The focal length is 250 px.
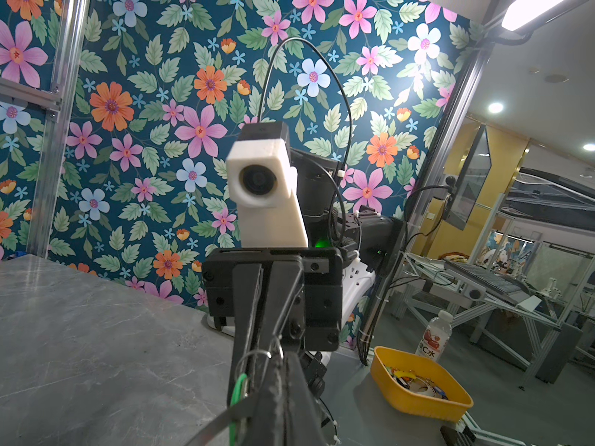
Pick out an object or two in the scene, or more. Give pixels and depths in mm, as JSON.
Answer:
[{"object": "yellow bin", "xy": [418, 382], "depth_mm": 724}]

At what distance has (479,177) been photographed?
69.3 cm

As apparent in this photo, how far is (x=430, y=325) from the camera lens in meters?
0.829

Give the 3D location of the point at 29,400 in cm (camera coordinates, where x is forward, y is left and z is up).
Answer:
(35.0, 40.2, -25.0)

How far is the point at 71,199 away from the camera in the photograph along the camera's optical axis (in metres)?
0.697

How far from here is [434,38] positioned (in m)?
0.672

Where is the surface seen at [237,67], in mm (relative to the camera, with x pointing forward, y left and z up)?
(656, 162, 384)

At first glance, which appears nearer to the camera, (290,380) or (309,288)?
(290,380)

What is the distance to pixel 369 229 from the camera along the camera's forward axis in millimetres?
458

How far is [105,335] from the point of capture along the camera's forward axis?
0.508 metres

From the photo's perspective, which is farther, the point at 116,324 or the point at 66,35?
the point at 66,35

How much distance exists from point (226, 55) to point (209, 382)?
0.732 m

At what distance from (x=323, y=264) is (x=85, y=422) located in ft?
1.480

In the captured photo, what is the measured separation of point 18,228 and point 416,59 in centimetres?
114.9

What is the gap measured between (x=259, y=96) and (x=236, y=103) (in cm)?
6.4

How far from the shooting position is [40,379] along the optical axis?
1.253 feet

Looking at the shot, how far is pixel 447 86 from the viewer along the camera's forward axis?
0.697 meters
